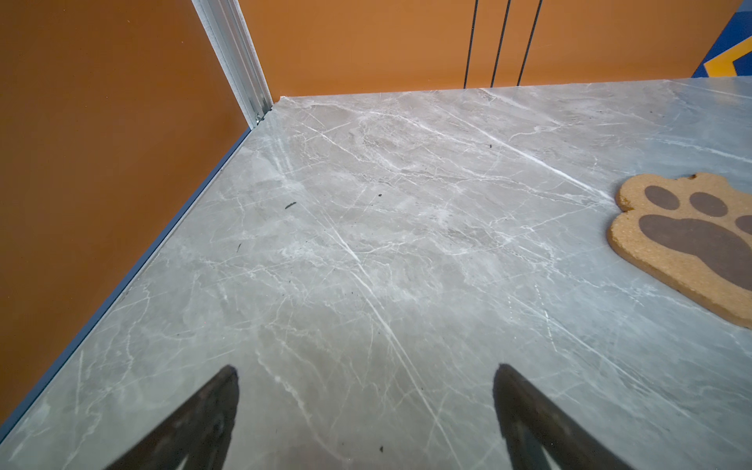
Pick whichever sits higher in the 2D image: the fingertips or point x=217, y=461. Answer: the fingertips
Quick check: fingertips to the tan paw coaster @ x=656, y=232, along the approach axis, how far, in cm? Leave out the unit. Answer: 9.9
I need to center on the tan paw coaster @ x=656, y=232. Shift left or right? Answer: right
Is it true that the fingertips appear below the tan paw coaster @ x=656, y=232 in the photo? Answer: yes
